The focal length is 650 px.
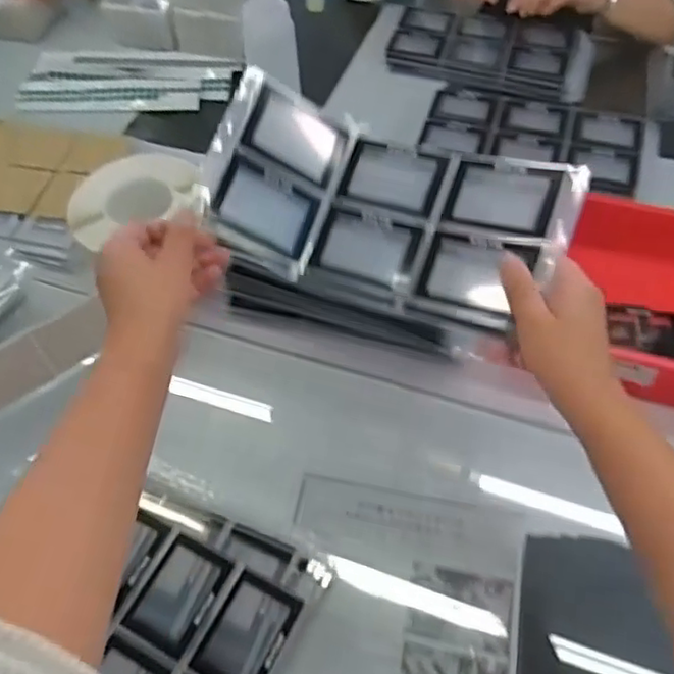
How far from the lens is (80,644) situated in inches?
13.14

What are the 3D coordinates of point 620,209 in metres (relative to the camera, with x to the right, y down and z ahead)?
(0.334, -0.150, 0.769)

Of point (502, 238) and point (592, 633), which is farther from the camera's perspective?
point (592, 633)

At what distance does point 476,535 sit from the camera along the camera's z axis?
0.61 meters

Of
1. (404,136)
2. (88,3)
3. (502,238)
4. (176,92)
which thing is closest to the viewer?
(502,238)

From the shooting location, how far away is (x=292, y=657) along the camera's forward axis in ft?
1.83

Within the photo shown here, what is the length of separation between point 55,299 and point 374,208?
0.43 m

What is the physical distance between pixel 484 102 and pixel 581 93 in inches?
7.23

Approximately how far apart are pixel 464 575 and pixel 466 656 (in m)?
0.07

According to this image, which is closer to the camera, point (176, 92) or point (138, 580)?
point (138, 580)

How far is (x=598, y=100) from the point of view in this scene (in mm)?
989

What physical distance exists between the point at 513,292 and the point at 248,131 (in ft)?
0.82

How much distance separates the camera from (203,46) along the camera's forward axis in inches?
41.75

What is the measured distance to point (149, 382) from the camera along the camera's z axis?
40.5 cm

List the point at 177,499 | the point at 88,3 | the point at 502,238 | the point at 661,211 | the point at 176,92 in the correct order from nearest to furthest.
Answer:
1. the point at 502,238
2. the point at 177,499
3. the point at 661,211
4. the point at 176,92
5. the point at 88,3

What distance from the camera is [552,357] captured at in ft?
1.49

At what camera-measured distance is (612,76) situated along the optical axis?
1.01 meters

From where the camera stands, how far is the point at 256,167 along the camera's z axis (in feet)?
1.73

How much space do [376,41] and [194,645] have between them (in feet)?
3.05

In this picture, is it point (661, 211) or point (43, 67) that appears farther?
point (43, 67)

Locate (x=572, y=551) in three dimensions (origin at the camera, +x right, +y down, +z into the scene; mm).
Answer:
(297, 270, 825)

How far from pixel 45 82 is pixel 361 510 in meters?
0.83

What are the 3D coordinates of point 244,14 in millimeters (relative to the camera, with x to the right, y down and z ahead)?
(-110, -383, 767)
